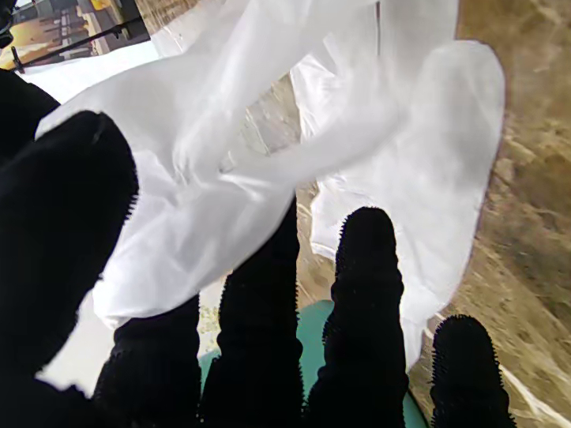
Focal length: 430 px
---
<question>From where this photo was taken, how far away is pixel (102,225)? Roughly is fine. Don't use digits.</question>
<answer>seven centimetres</answer>
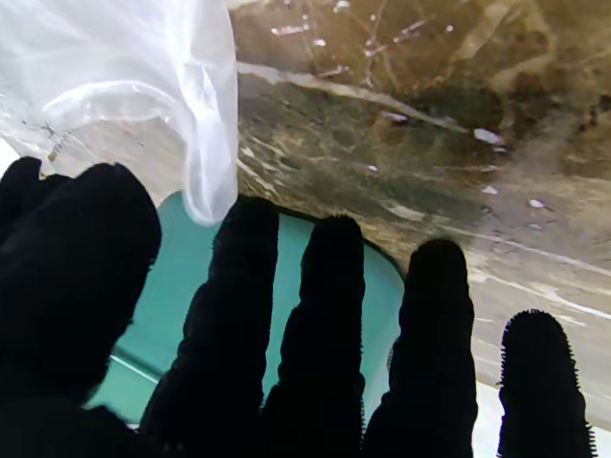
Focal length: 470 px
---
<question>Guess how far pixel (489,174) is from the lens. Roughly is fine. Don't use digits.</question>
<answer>fourteen centimetres</answer>
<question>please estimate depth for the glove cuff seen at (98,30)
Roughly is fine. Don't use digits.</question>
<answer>fourteen centimetres</answer>
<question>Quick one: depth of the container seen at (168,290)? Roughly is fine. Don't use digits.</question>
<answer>twenty-three centimetres</answer>
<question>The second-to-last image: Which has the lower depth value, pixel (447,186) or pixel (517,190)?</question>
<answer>pixel (517,190)</answer>
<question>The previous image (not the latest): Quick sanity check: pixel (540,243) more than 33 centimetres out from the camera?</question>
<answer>no</answer>
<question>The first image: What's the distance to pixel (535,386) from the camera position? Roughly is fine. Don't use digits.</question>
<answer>eighteen centimetres</answer>
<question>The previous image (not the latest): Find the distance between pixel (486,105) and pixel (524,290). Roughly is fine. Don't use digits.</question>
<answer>seven centimetres</answer>
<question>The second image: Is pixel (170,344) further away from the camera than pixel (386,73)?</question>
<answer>yes</answer>
